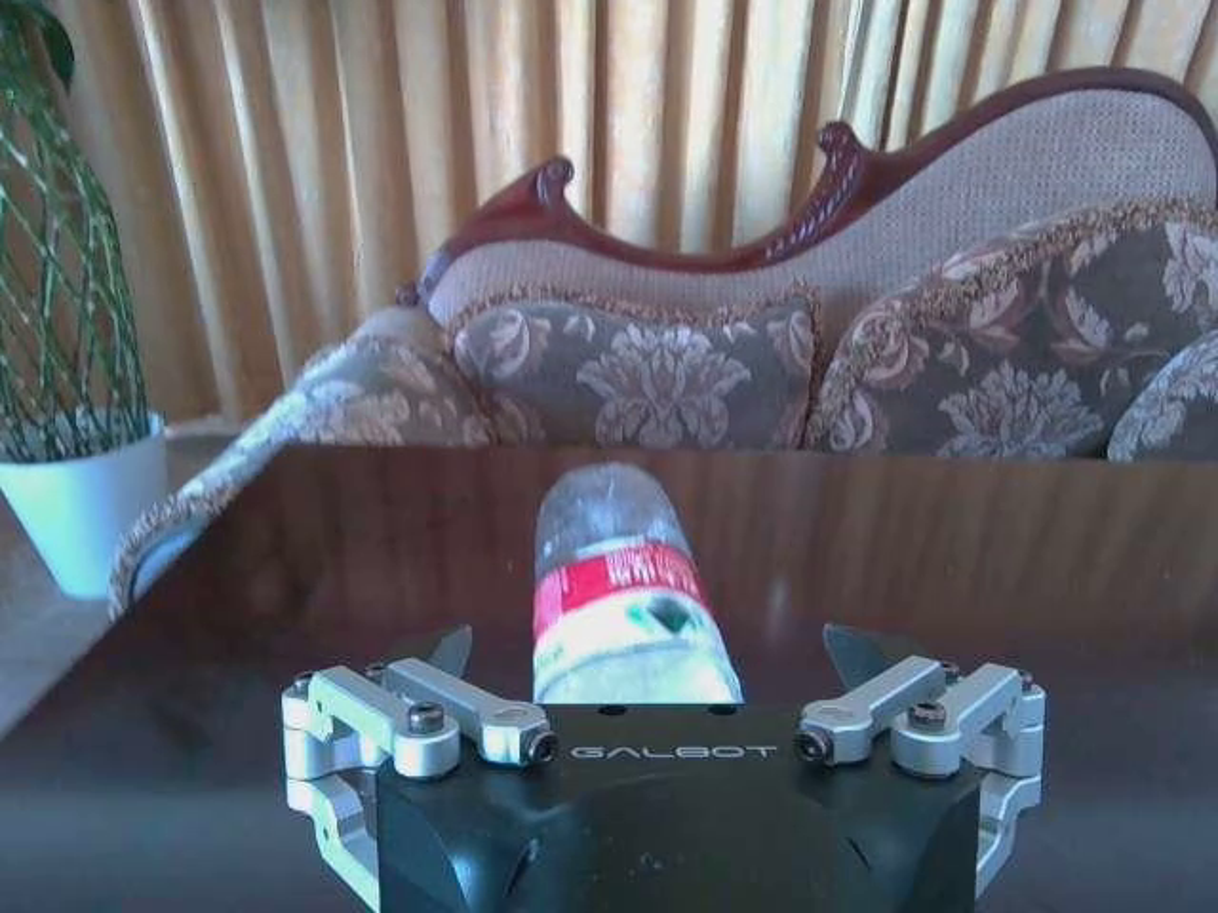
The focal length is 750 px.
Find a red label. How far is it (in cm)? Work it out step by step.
Location: (649, 565)
Opposite edges: (536, 601), (695, 570)
Size in pixels = √((695 - 536)² + (601 - 570)²) = 162 px
Physical size ≈ 5.9 cm
Depth = focal length × physical size / size in pixels = 750 × 5.9 / 162 = 27.3 cm
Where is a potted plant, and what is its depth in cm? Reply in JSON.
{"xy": [82, 442], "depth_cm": 158.1}
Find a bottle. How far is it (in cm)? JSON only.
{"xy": [623, 626], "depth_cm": 24.1}
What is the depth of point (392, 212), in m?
2.077
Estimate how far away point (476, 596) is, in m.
0.337
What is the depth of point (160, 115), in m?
1.933
